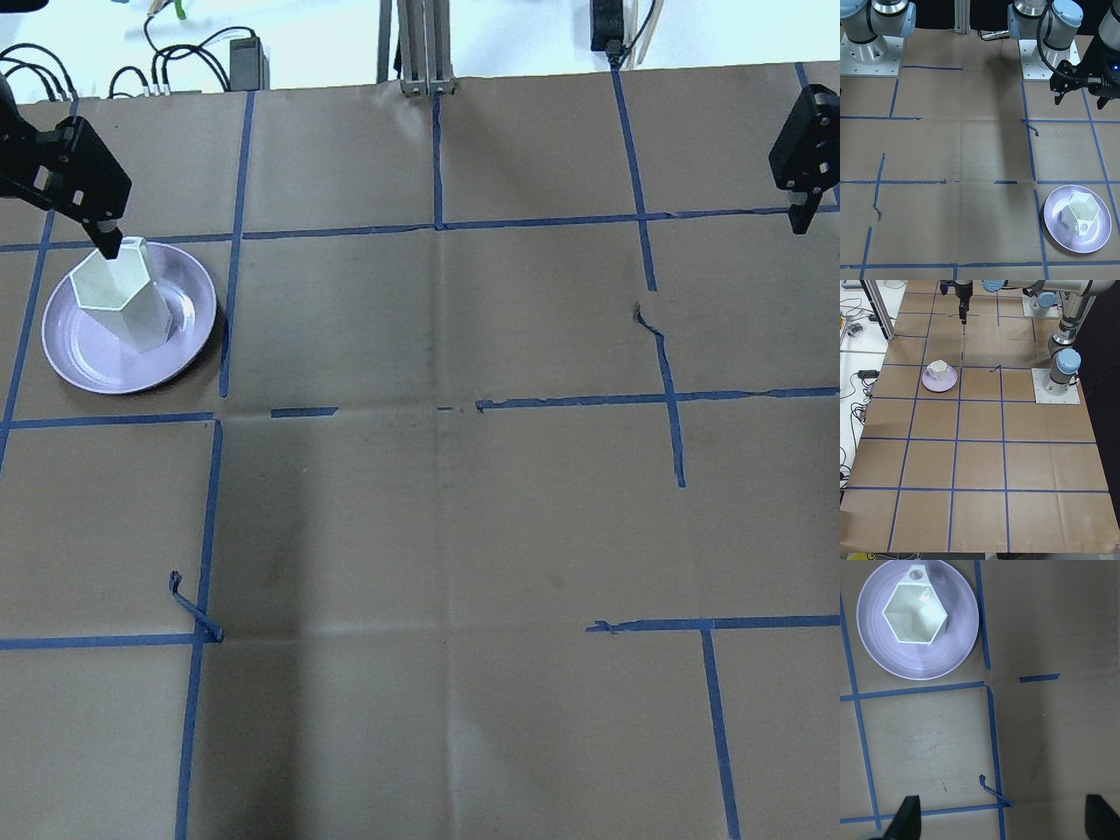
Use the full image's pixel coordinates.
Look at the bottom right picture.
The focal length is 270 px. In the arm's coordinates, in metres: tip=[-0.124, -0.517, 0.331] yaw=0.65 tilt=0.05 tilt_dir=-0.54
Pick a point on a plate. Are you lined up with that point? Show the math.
Plate: pixel (912, 665)
Spot straight below the gripper: (986, 703)
Error right in the image ≈ -0.129 m
Error up in the image ≈ 0.072 m
Image right, in the arm's axes = (cos(yaw), sin(yaw)) = (cos(0.65), sin(0.65)) = (0.796, 0.605)
Image up, in the arm's axes = (-sin(yaw), cos(yaw)) = (-0.605, 0.796)
Move = error right · image right + error up · image up = -0.129 · (0.796, 0.605) + 0.072 · (-0.605, 0.796) = (-0.146, -0.021) m
Goal = tip + move = (-0.124, -0.517) + (-0.146, -0.021) = (-0.270, -0.538) m
Length of the move = √((-0.146)² + (-0.021)²) = 0.148 m
Lined up (within 0.02 m)? 0.148 ≥ 0.02, so no
